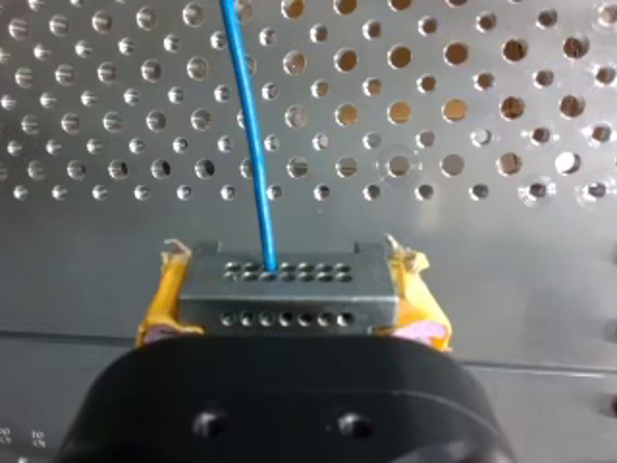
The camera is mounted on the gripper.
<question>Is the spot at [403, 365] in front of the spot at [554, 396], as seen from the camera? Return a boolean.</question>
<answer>true</answer>
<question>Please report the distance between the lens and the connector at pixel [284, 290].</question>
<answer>111 millimetres</answer>
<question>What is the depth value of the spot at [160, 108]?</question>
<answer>264 millimetres</answer>
